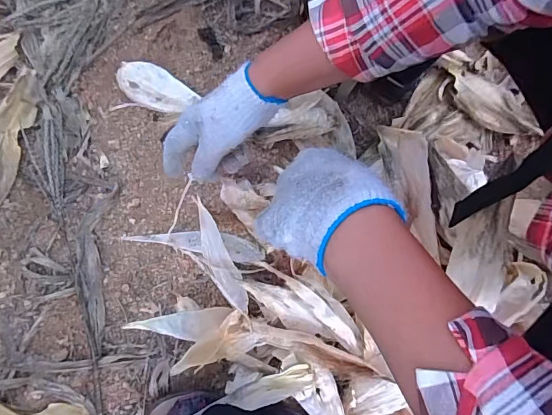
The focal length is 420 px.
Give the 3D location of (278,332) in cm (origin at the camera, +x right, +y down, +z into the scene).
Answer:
(0.2, 19.4, 63.9)

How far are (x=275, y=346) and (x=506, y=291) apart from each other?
1.105 feet

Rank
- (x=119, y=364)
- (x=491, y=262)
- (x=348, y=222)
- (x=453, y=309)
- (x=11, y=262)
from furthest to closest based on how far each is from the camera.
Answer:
(x=11, y=262) > (x=119, y=364) > (x=491, y=262) > (x=348, y=222) > (x=453, y=309)

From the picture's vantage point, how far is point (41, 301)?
651 millimetres

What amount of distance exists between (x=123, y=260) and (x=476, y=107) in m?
0.675

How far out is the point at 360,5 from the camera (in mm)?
350

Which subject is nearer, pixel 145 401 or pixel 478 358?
pixel 478 358

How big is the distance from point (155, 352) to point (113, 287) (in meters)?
0.129

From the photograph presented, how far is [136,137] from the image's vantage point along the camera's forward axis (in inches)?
28.62

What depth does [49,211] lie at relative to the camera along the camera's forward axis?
0.702m

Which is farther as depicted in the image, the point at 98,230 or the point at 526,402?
the point at 98,230

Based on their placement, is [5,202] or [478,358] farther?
[5,202]

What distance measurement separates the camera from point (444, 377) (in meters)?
0.213

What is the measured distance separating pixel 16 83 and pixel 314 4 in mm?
682

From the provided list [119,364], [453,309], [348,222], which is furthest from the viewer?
[119,364]

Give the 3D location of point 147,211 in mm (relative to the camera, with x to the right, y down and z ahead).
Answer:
(-214, 7, 675)

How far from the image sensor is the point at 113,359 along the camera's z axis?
610 millimetres

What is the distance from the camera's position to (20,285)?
675 millimetres

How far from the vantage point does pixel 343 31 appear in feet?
1.166

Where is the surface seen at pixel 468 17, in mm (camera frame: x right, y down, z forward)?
(140, -139, 337)

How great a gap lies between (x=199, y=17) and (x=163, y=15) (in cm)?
6.8

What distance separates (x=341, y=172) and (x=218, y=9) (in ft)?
2.010

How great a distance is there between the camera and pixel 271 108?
1.355ft
